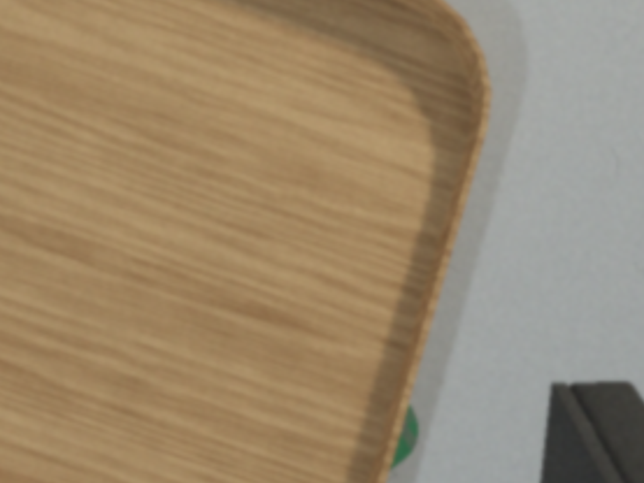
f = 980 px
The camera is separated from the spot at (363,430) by 0.273m.
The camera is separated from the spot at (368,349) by 0.277m.
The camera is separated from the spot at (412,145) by 0.291m.
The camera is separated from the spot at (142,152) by 0.276m.
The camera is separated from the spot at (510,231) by 0.295m.
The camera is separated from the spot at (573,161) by 0.302m.
